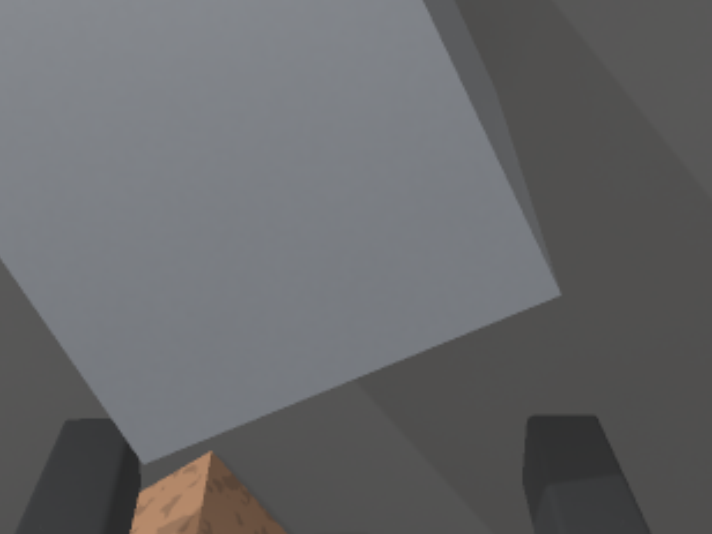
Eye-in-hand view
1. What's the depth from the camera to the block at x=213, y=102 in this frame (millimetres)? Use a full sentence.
The depth at the block at x=213, y=102 is 83mm.
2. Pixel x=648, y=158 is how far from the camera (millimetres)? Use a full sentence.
The distance from the camera to pixel x=648, y=158 is 136mm.
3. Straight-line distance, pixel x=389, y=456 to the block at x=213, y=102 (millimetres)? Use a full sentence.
Taking depth into account, pixel x=389, y=456 and the block at x=213, y=102 are 83mm apart.
